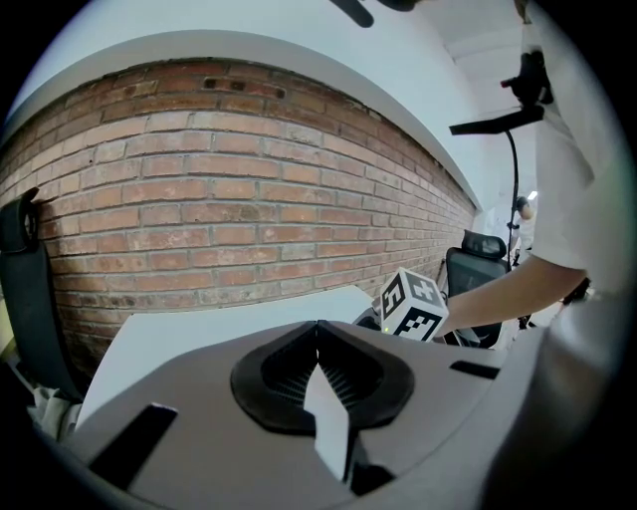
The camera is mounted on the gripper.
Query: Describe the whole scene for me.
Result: This is a wide fisheye view of an indoor room with a brick wall, a white table and dark office chairs. A gripper with black jaws is in the foreground, and a person's arm reaches in from the right beside a white cube with black square marker patterns. The edges of the picture are dark and curved.
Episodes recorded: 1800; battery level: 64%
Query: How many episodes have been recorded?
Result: 1800 episodes have been recorded.
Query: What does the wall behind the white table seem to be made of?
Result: It seems to be made of reddish bricks with pale mortar between them.
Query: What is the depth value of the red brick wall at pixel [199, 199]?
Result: 30.1 centimetres
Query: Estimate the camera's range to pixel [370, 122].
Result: 44.6 centimetres
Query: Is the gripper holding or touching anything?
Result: There is a thin white piece between the black jaws, but it isn't clear whether it is being held or is part of something behind them.
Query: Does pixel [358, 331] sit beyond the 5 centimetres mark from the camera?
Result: yes
